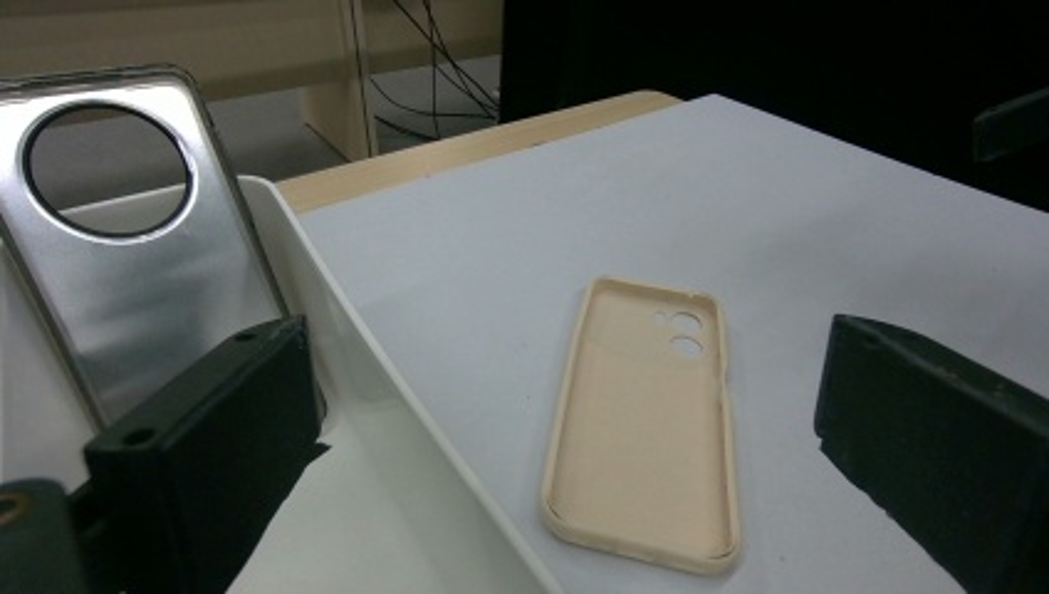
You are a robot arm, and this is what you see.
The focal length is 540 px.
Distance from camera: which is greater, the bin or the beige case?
The beige case
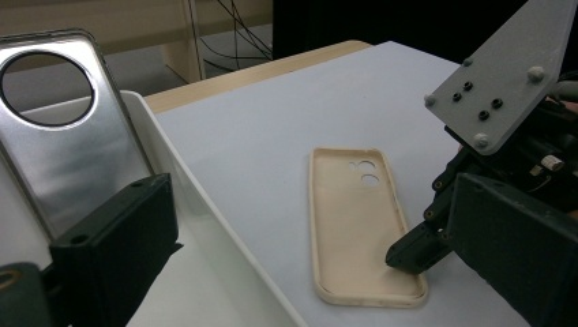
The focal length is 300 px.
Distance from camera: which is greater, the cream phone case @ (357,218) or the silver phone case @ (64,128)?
The cream phone case
